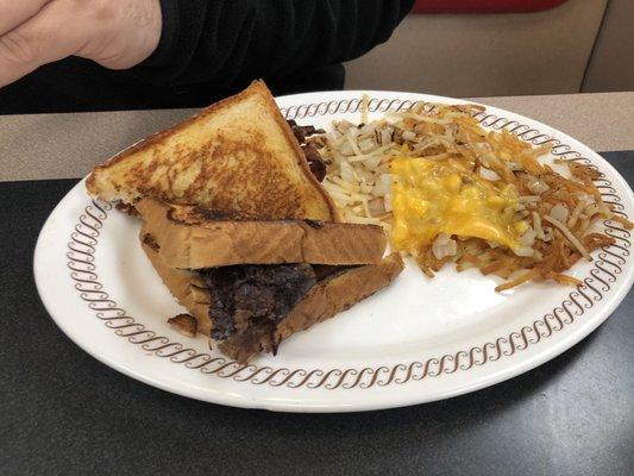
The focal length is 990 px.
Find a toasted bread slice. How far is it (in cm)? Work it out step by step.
Position in the image: (297, 318)
Edge pixels: (181, 304), (393, 280)
Apparent size = √((393 − 181)² + (304 − 280)²) = 213 px
True size ≈ 10.0 cm
Distance from the camera = focal length × true size ÷ apparent size = 990 × 10.0 ÷ 213 = 46.5 cm
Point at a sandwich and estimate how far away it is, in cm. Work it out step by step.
Position in the image: (245, 224)
Edge pixels: (148, 138), (343, 309)
Apparent size = √((343 − 148)² + (309 − 138)²) = 259 px
True size ≈ 12.4 cm
Distance from the camera = focal length × true size ÷ apparent size = 990 × 12.4 ÷ 259 = 47.4 cm
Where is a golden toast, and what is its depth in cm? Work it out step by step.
Position in the image: (220, 164)
Edge pixels: (94, 169), (306, 164)
Apparent size = √((306 − 94)² + (169 − 164)²) = 212 px
True size ≈ 11.3 cm
Distance from the camera = focal length × true size ÷ apparent size = 990 × 11.3 ÷ 212 = 52.8 cm
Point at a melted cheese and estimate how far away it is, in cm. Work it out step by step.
Position in the image: (450, 205)
Edge pixels: (393, 194), (525, 221)
Apparent size = √((525 − 393)² + (221 − 194)²) = 135 px
True size ≈ 7.3 cm
Distance from the camera = focal length × true size ÷ apparent size = 990 × 7.3 ÷ 135 = 53.5 cm
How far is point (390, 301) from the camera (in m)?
0.490
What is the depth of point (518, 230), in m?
0.521
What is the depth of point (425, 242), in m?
0.527
